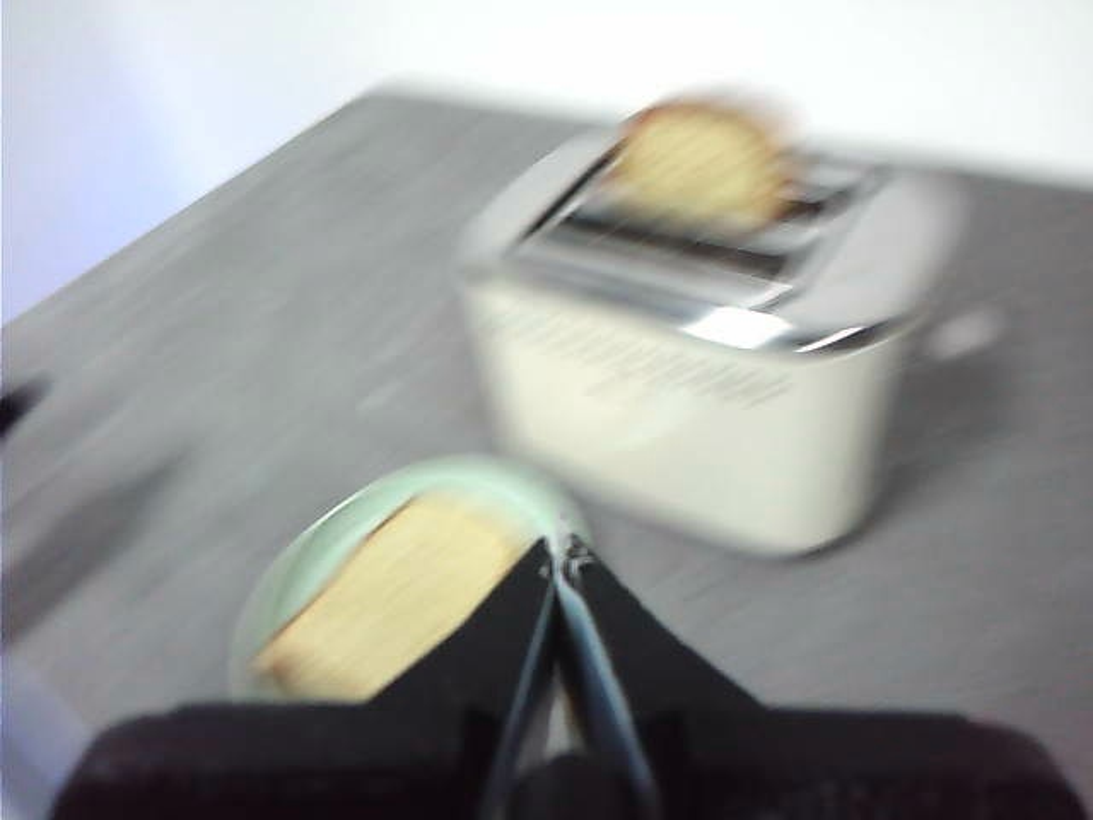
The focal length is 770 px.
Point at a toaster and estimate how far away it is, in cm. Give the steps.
Location: (704, 376)
Edges: (465, 242), (896, 381)
Size in pixels = √((896 − 465)² + (381 − 242)²) = 453 px
Real size ≈ 24.3 cm
Depth = focal length × real size ÷ size in pixels = 770 × 24.3 ÷ 453 = 41.3 cm
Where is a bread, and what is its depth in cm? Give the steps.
Location: (701, 161)
Edges: (619, 148), (789, 176)
Size in pixels = √((789 − 619)² + (176 − 148)²) = 172 px
Real size ≈ 9.7 cm
Depth = focal length × real size ÷ size in pixels = 770 × 9.7 ÷ 172 = 43.4 cm
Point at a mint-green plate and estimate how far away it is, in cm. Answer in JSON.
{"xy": [530, 496], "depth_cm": 51.3}
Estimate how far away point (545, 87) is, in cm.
93.3
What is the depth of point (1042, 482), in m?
0.49
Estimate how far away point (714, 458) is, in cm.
42.7
